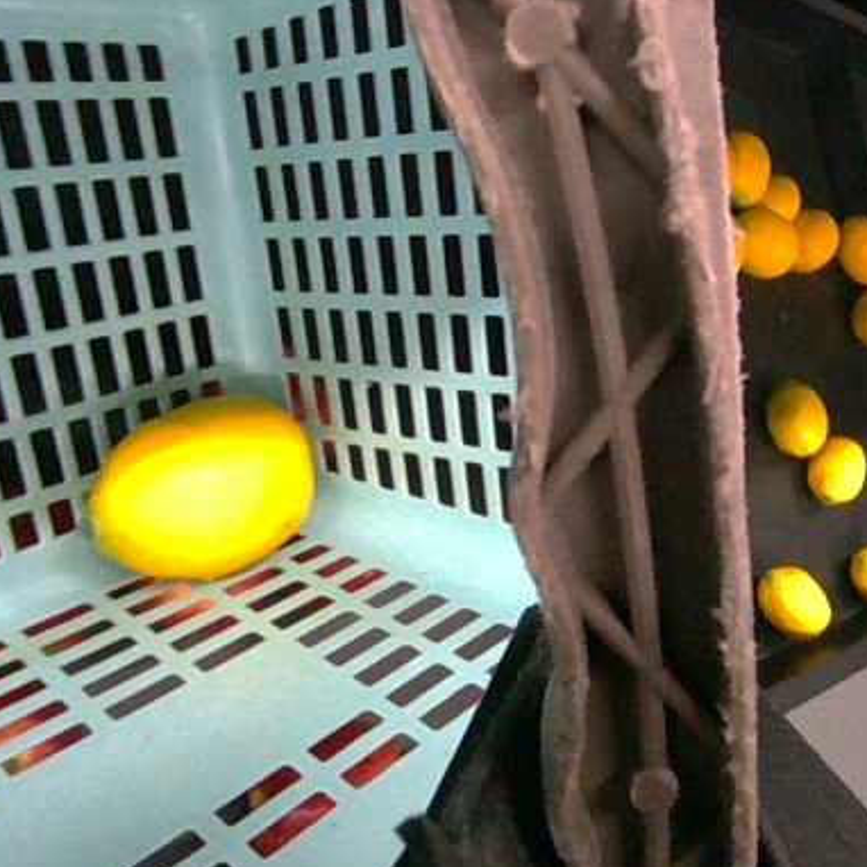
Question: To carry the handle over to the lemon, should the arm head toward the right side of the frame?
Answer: No.

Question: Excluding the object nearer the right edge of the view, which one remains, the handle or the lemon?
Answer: The lemon.

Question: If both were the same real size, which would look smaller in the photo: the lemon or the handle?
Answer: The lemon.

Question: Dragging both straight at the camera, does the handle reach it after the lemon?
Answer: No.

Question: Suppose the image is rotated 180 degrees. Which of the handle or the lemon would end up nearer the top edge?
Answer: The lemon.

